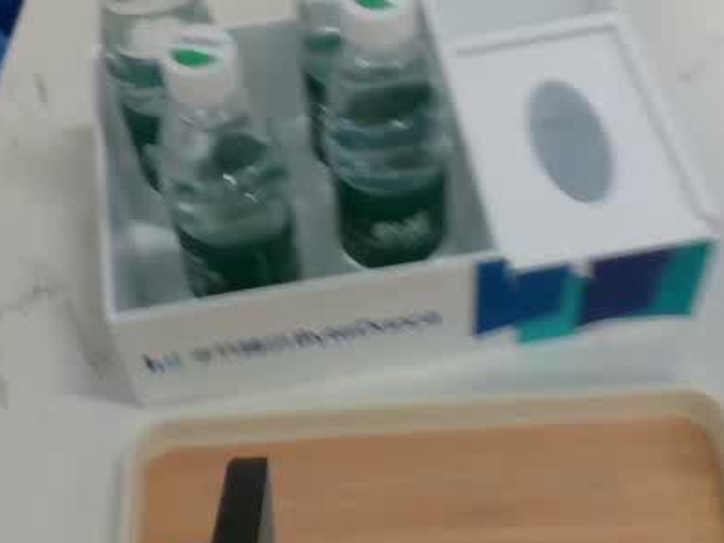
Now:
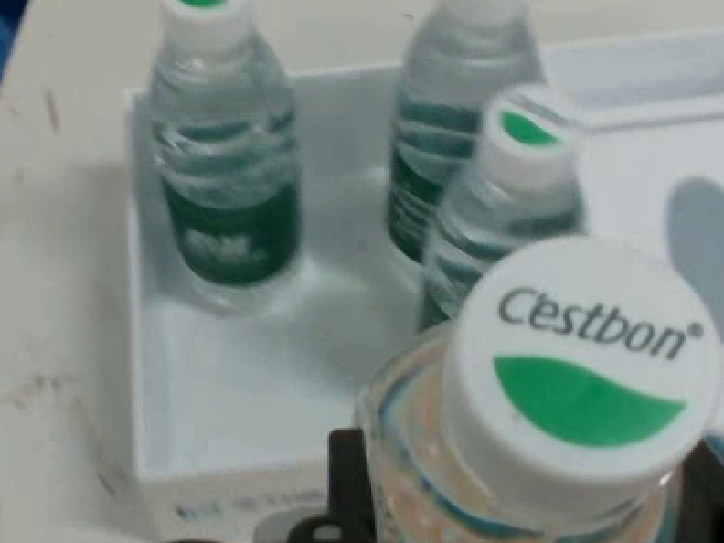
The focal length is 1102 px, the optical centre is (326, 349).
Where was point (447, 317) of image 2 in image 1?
[347, 185]
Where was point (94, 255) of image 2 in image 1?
[78, 195]
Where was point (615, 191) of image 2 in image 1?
[486, 94]
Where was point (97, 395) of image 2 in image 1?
[83, 298]
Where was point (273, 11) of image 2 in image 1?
[223, 3]
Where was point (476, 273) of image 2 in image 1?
[357, 136]
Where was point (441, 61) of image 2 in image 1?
out of view
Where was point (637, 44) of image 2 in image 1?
out of view
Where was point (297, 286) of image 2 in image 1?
hidden
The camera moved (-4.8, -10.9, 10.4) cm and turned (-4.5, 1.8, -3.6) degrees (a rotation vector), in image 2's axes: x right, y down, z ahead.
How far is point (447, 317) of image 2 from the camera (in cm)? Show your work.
Match in image 1: (347, 185)
Lens distortion: small
Corrected for the turn = (347, 185) rotated by (4.5, -1.8, 3.6) degrees = (326, 96)
Shift in y = 96 − 317 = -221 px
Pixels from centre = 96 − 349 = -253 px
Depth = (focal length × move down − pixels from centre × move ahead) / shift = (1102 × (-10.9) − (-253) × 10.4) / (-221) = (-12011.8 − (-2631.2)) / (-221) = -9380.6 / (-221) = 42.4 cm
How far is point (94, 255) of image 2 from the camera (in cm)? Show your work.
Match in image 1: (78, 195)
Lens distortion: small
Corrected for the turn = (78, 195) rotated by (4.5, -1.8, 3.6) degrees = (51, 87)
Shift in y = 87 − 255 = -168 px
Pixels from centre = 87 − 349 = -262 px
Depth = (focal length × move down − pixels from centre × move ahead) / shift = (1102 × (-10.9) − (-262) × 10.4) / (-168) = (-12011.8 − (-2724.8)) / (-168) = -9287 / (-168) = 55.3 cm
